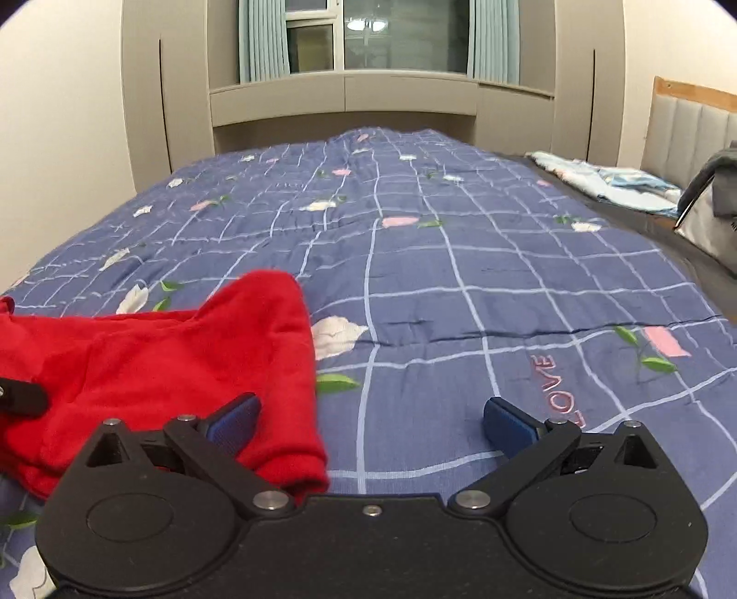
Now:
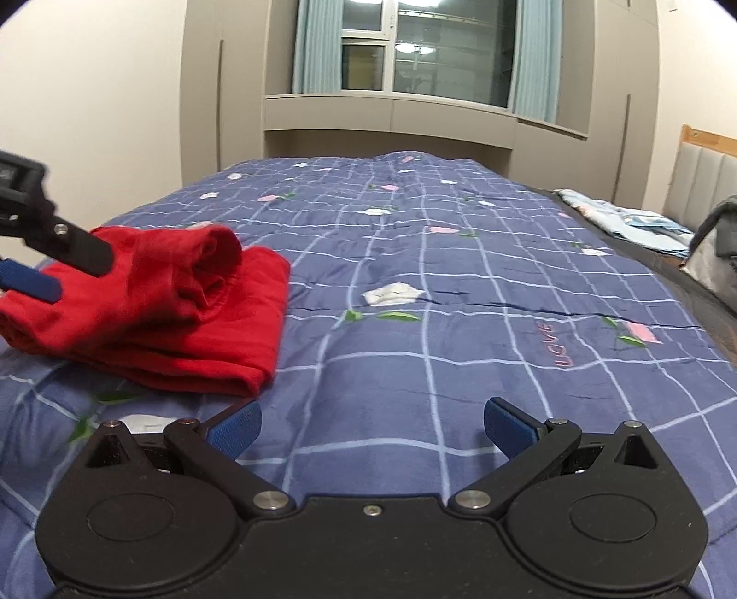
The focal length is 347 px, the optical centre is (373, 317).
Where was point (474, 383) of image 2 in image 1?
hidden
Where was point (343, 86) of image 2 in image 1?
[293, 70]
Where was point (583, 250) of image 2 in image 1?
[573, 226]
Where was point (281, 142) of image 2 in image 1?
[232, 136]
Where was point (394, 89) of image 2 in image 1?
[346, 66]
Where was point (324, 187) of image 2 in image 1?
[267, 181]
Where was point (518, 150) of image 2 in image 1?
[482, 116]
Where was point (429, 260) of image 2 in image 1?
[377, 272]
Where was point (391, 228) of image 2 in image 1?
[335, 227]
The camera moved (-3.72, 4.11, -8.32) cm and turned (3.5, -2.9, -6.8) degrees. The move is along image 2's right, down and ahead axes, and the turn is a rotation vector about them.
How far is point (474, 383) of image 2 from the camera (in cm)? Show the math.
Match in image 1: hidden, so can't triangulate
Depth by eye ≈ 18.7 cm
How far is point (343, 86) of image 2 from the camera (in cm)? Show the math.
Match in image 1: (293, 70)
Lens distortion: too large to triangulate
Depth by eye ≈ 193.8 cm
